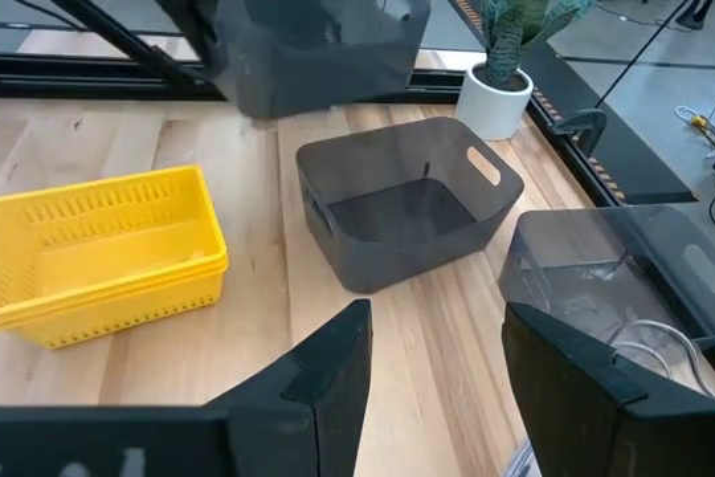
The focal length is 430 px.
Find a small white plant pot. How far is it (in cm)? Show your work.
Pixel: (489, 110)
Endpoints: (461, 93), (524, 111)
Span in pixels = sqrt((524 - 461)^2 + (111 - 93)^2) = 66 px
True span ≈ 8.8 cm
Distance = focal length * true span / span in pixels = 430 * 8.8 / 66 = 57.3 cm
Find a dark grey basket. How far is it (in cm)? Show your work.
Pixel: (407, 210)
Endpoints: (398, 126), (428, 269)
Span in pixels = sqrt((428 - 398)^2 + (269 - 126)^2) = 146 px
True span ≈ 15.8 cm
Distance = focal length * true span / span in pixels = 430 * 15.8 / 146 = 46.5 cm
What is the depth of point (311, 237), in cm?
43.8
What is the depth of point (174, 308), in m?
0.35
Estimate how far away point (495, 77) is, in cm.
56.9
